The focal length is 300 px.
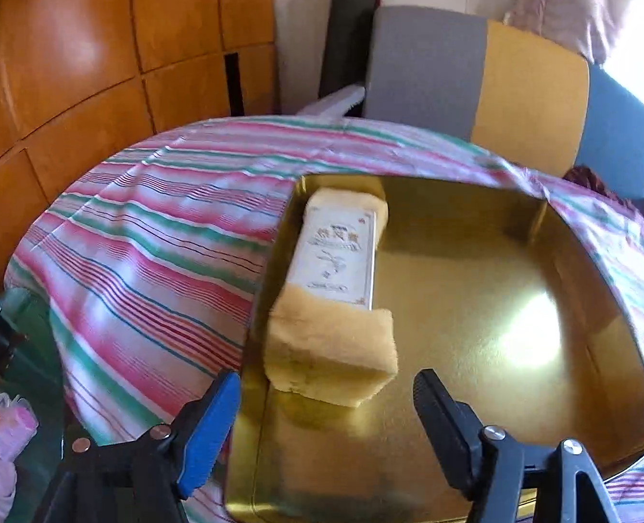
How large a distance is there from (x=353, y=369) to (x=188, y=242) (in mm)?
231

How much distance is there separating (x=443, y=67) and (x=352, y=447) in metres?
1.015

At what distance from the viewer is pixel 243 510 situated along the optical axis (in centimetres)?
9.8

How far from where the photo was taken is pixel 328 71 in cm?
95.2

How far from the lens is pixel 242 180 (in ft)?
1.220

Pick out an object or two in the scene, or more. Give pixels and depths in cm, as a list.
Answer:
- white box [340,255]: 18.8 cm
- colour-block chair [501,82]: 67.6 cm
- yellow sponge [333,351]: 12.5 cm
- gold tray [501,322]: 20.7 cm

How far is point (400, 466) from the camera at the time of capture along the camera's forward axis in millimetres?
138

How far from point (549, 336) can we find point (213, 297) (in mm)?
290

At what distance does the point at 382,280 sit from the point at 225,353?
0.137 m

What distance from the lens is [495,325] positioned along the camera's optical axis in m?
0.205

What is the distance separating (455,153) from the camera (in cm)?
42.9

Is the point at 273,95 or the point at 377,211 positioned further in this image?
the point at 273,95

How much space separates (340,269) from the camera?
0.180 m

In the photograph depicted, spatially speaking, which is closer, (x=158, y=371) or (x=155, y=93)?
(x=158, y=371)

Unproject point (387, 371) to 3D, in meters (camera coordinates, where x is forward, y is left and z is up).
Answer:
(0.125, -0.030, -0.049)

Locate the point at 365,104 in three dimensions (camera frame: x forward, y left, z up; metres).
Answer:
(0.913, -0.147, 0.548)

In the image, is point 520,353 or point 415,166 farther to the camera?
point 415,166

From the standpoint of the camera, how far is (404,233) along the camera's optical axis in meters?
0.284
